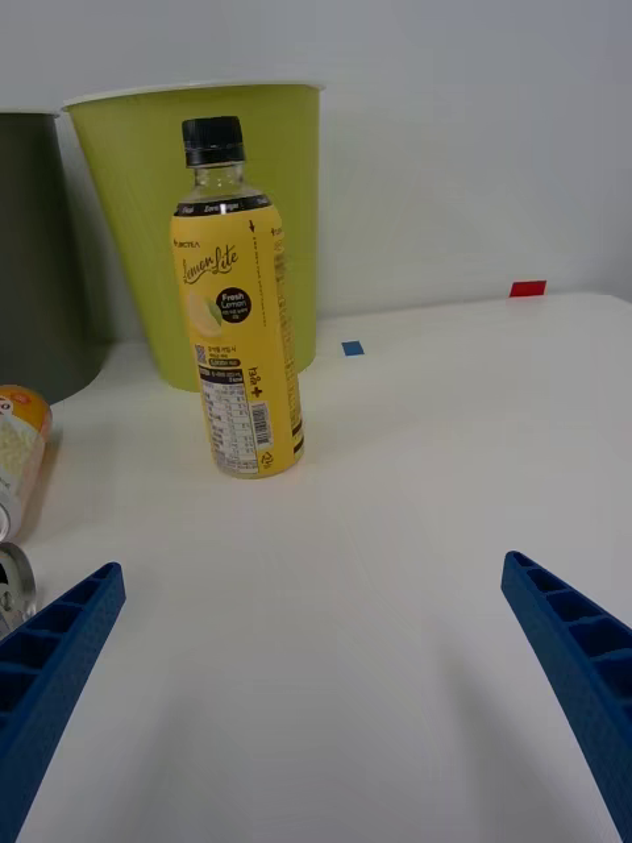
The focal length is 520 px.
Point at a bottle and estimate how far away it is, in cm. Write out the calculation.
Pixel: (229, 258)
Endpoints: (216, 118), (251, 477)
Size in the image = √((251 - 216)² + (477 - 118)²) = 361 px
True size ≈ 20.3 cm
Distance from the camera = focal length · true size / size in the image = 520 · 20.3 / 361 = 29.2 cm
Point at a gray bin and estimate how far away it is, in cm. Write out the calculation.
Pixel: (45, 323)
Endpoints: (50, 113), (50, 402)
Size in the image = 402 - 113 = 289 px
True size ≈ 23.6 cm
Distance from the camera = focal length · true size / size in the image = 520 · 23.6 / 289 = 42.5 cm
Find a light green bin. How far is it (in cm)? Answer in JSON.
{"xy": [134, 156], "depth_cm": 35.4}
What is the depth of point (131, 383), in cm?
49.2
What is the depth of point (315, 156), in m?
0.42
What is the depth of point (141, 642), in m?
0.23
